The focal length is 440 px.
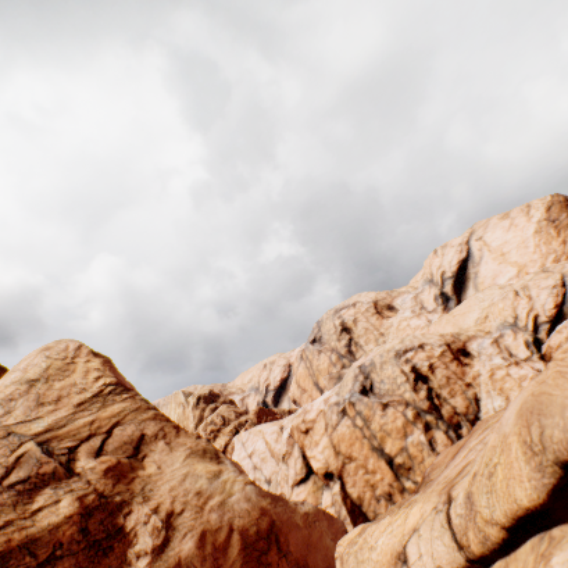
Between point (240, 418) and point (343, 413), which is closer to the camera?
point (343, 413)

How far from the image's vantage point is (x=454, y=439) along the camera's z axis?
4033 cm

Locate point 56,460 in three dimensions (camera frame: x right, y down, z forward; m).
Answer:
(-12.13, 9.40, 24.07)

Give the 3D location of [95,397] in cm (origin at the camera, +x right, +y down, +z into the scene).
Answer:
(-1259, 761, 3000)

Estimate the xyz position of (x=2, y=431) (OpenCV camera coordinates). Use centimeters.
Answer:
(-1599, 836, 2560)

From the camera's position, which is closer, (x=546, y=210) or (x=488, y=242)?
(x=546, y=210)

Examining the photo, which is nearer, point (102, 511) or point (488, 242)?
point (102, 511)

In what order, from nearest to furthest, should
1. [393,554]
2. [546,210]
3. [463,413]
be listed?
1. [393,554]
2. [463,413]
3. [546,210]

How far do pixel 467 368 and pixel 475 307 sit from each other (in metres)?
11.3

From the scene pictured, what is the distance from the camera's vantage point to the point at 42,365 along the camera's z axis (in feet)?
105

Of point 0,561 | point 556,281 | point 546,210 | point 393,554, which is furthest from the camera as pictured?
point 546,210

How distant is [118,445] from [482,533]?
854 inches

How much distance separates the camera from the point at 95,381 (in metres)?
31.2

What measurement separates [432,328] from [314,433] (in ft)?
71.1

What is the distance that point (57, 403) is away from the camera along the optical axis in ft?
95.6

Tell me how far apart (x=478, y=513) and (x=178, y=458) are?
752 inches

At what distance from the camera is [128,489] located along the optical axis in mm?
23877

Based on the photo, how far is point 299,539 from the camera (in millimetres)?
23342

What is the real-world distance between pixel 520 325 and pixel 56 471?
42.6 m

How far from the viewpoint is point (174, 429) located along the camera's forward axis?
2875cm

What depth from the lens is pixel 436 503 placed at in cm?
1347

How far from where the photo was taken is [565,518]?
9.91m

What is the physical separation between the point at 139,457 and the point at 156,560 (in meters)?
6.62
